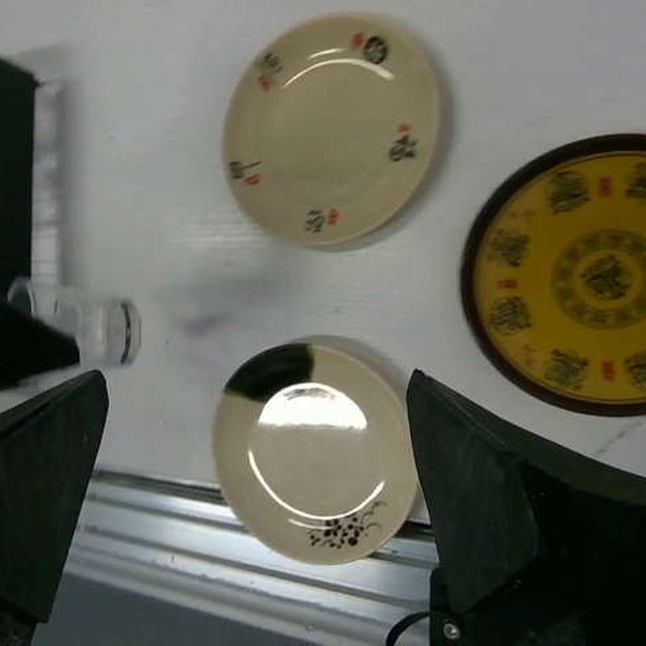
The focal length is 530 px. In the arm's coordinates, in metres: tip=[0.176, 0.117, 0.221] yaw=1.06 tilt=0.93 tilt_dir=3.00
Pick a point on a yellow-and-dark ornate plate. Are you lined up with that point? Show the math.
Yellow-and-dark ornate plate: at (578, 275)
Where the gripper would land if it went straight down: (415, 337)
Gap right in the picture ≈ 0.092 m
Gap up in the picture ≈ 0.038 m
Picture right, in the arm's axes = (cos(yaw), sin(yaw)) = (cos(1.06), sin(1.06)) = (0.489, 0.872)
Picture up, in the arm's axes = (-sin(yaw), cos(yaw)) = (-0.872, 0.489)
Move = gap right * picture right + gap up * picture up = 0.092 * (0.489, 0.872) + 0.038 * (-0.872, 0.489) = (0.012, 0.099) m
Target = tip + move = (0.176, 0.117) + (0.012, 0.099) = (0.188, 0.216) m
Length of the move = sqrt(0.012^2 + 0.099^2) = 0.100 m
Lined up (within 0.02 m)? 0.100 >= 0.02, so no
